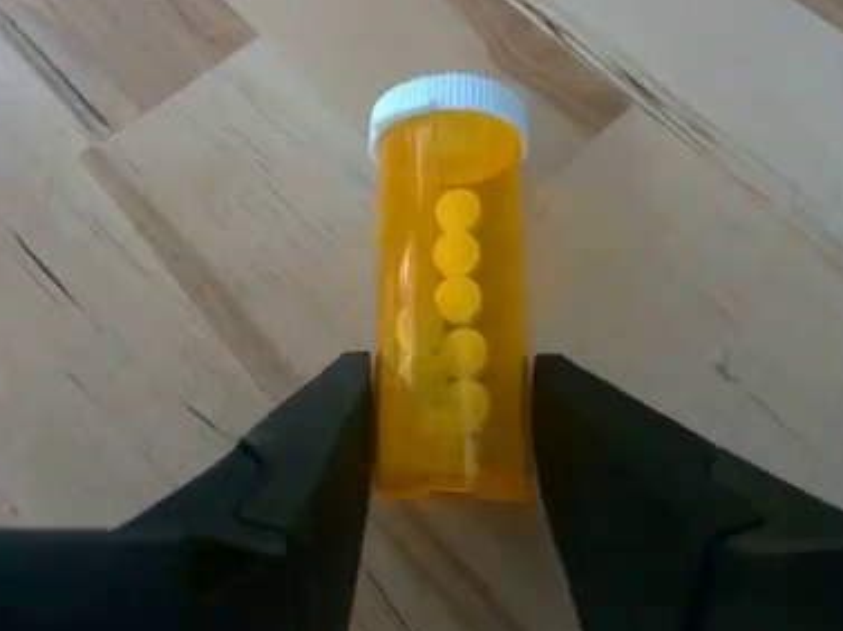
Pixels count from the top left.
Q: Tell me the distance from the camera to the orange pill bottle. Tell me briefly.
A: Around 3.8 inches.
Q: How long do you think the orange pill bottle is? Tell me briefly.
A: Around 2.3 inches, longest side.
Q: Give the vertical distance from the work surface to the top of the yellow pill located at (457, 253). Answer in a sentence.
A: Its top is 1.0 inches up.
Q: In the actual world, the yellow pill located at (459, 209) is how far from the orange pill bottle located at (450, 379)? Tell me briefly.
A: Somewhere around 0.9 inches.
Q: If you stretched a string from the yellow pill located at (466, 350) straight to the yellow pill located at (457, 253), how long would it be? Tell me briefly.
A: ~0.5 inches
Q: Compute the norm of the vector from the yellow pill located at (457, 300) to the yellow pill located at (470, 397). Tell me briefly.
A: Straight line: 0.5 inches.
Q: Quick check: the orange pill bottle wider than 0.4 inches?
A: Yes
